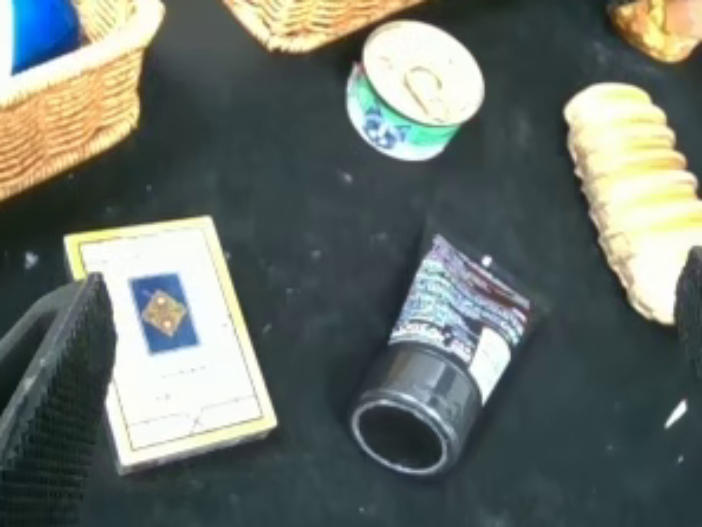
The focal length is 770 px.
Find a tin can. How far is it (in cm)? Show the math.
Location: (419, 79)
Endpoints: (384, 152), (444, 31)
Size in pixels = √((444 − 384)² + (152 − 31)²) = 135 px
Actual size ≈ 7.0 cm
Distance = focal length × actual size ÷ size in pixels = 770 × 7.0 ÷ 135 = 39.9 cm
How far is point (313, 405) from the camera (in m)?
0.325
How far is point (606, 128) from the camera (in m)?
0.416
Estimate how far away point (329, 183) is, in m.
0.373
